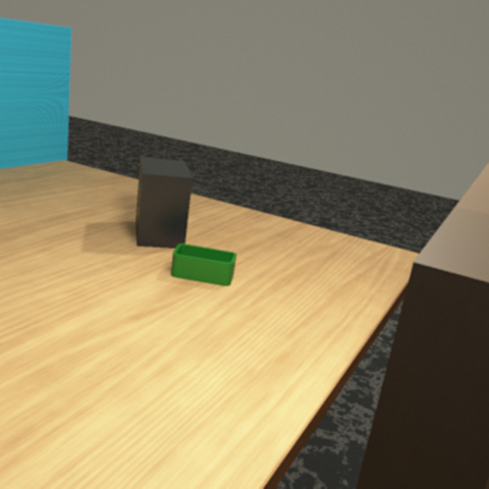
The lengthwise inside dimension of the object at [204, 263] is 8.0 centimetres.
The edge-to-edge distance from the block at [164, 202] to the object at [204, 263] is 7.2 centimetres.
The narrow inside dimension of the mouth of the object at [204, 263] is 4.4 centimetres.
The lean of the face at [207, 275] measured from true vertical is 0°.
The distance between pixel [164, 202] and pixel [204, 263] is 15.2 centimetres.
